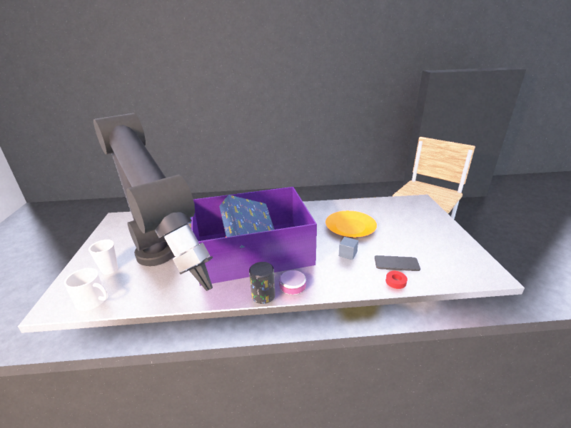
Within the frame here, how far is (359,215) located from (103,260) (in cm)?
99.9

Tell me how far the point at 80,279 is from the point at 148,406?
23.04 inches

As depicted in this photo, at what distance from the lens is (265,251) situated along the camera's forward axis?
1.067 meters

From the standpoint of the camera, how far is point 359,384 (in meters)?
0.625

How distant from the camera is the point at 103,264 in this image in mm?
1104

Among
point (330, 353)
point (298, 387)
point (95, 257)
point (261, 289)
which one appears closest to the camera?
point (330, 353)

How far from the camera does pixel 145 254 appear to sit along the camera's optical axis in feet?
3.838

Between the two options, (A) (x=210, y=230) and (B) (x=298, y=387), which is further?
(A) (x=210, y=230)

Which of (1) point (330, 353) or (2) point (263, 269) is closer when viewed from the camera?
(1) point (330, 353)

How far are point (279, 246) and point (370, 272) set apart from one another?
32.5cm

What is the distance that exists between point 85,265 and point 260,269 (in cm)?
68.5

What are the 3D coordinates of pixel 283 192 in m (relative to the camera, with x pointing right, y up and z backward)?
(-0.010, 0.088, -1.314)

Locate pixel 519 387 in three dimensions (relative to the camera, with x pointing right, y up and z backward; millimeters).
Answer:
(484, -360, -676)

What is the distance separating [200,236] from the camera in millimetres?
1320

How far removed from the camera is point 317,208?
1.506m

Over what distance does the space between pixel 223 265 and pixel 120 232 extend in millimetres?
592

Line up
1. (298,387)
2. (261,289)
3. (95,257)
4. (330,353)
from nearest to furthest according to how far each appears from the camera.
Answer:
(330,353) → (298,387) → (261,289) → (95,257)

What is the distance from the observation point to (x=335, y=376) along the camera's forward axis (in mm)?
607

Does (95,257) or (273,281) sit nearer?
(273,281)

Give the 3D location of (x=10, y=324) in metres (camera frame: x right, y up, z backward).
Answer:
(-1.826, -0.732, -2.166)

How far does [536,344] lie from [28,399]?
0.920 m

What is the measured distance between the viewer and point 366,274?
3.601 feet

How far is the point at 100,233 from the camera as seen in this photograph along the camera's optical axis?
53.64 inches
